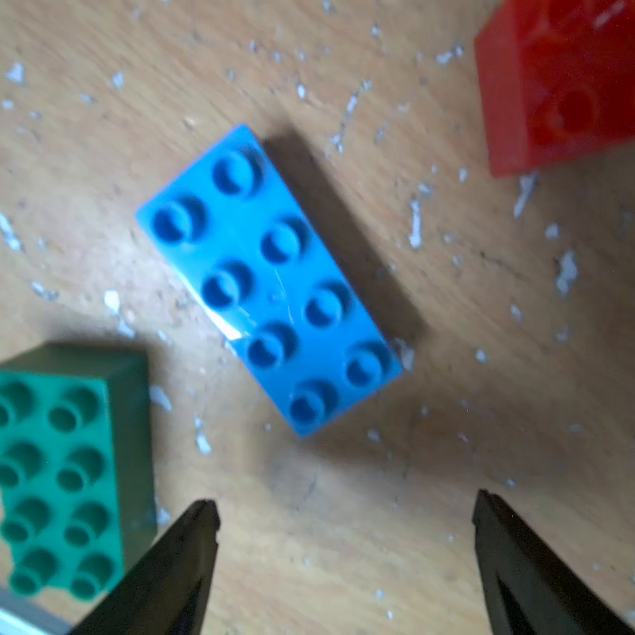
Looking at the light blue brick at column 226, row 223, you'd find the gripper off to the right in this shot.
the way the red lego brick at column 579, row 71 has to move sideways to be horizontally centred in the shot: left.
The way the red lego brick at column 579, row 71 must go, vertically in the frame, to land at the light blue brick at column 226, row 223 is down.
